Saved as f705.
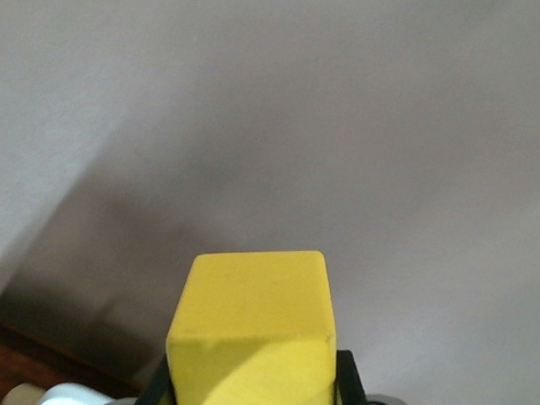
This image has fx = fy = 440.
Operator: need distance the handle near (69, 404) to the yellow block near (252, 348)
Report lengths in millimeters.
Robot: roughly 244 millimeters
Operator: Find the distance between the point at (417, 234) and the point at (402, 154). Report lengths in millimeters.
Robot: roughly 88 millimeters
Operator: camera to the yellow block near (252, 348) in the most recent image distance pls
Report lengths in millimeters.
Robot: roughly 127 millimeters
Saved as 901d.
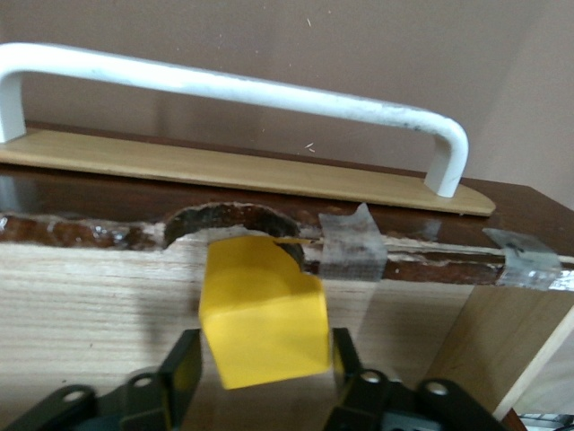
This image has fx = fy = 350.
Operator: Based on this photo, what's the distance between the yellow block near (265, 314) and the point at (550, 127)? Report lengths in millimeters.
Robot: roughly 312 millimeters
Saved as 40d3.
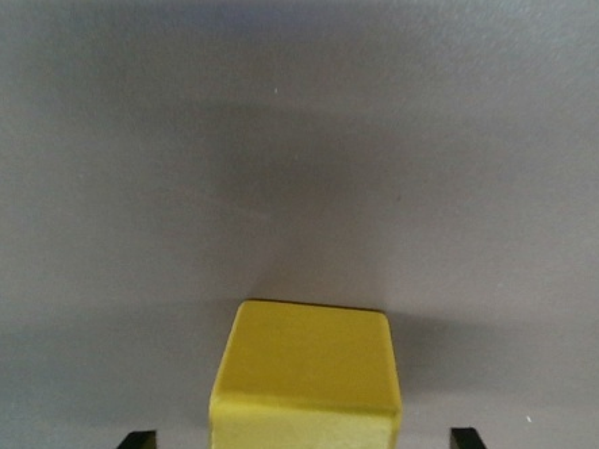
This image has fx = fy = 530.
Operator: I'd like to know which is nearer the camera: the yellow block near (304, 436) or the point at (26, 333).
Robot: the yellow block near (304, 436)
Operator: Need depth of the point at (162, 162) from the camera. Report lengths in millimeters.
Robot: roughly 160 millimeters
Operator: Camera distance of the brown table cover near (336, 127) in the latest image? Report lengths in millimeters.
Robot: roughly 152 millimeters
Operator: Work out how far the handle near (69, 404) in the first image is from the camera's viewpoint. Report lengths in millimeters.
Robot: roughly 305 millimeters
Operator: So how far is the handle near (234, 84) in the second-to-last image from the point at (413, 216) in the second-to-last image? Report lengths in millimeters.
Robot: roughly 75 millimeters
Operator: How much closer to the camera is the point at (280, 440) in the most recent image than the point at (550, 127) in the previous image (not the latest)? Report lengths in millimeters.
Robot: 163 millimeters
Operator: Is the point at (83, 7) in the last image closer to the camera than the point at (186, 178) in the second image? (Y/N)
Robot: N
